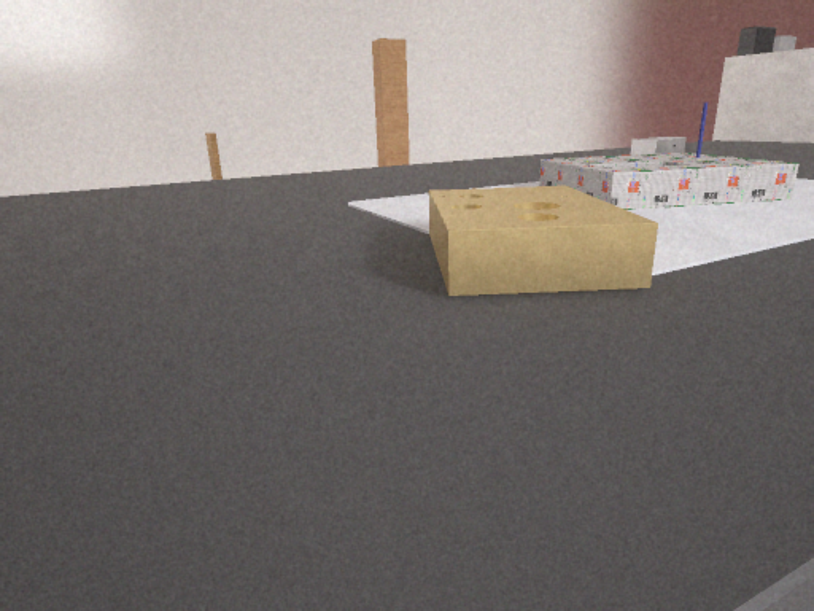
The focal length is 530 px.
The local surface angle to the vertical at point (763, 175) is 0 degrees.
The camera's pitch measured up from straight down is 70 degrees.
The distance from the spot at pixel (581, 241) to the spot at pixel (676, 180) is 30.9cm.
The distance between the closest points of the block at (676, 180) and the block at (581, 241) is 10.5cm.
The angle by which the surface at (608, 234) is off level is 90 degrees.
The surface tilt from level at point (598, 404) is 0 degrees.
